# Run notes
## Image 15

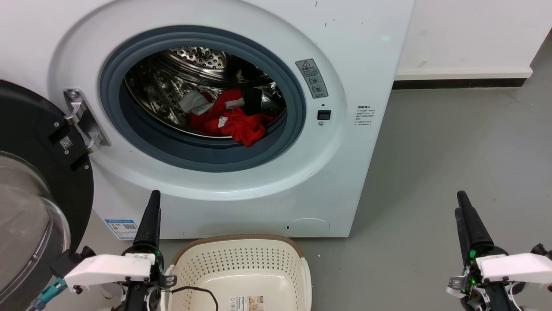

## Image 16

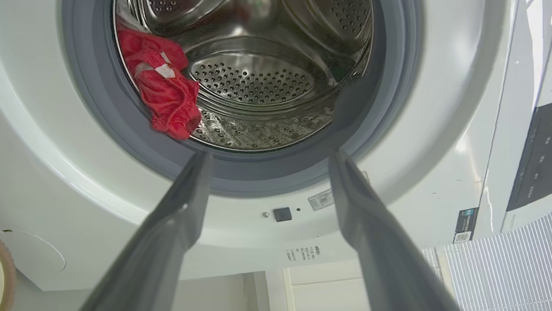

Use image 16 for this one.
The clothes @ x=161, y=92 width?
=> 6.3 centimeters.
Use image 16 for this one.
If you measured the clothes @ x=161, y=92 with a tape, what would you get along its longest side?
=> 16.2 centimeters.
